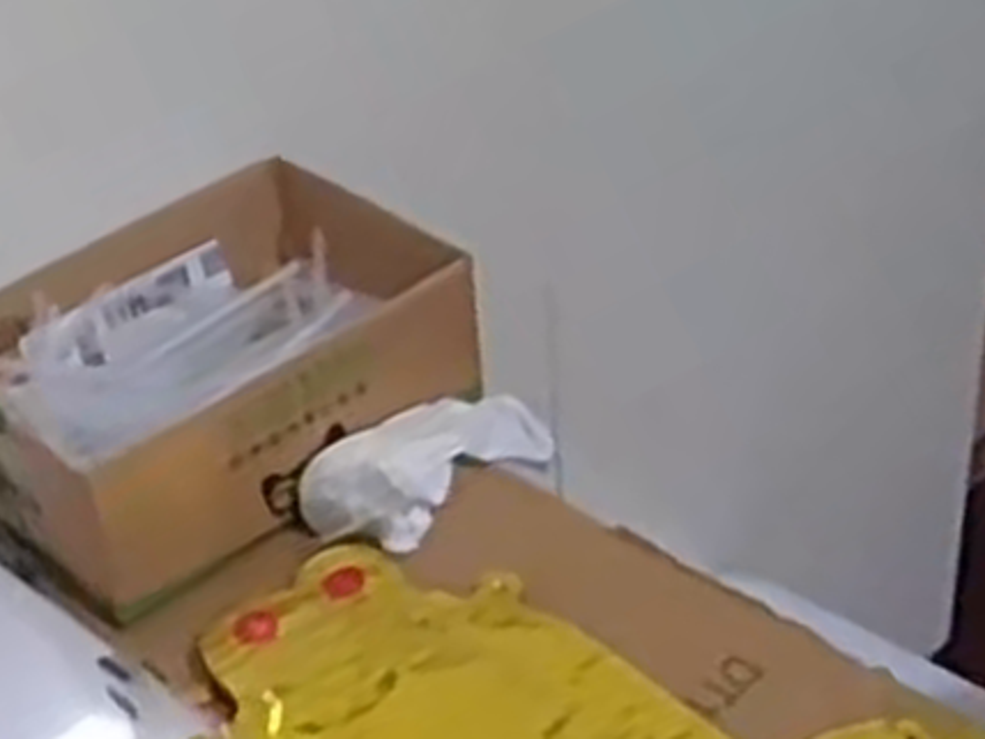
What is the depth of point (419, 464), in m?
0.67
